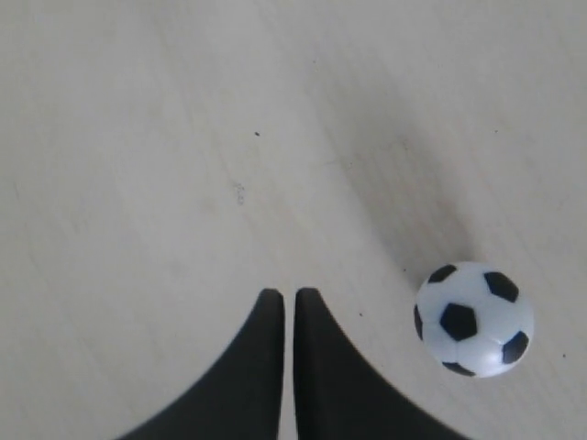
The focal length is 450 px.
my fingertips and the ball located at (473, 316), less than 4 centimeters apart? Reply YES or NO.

NO

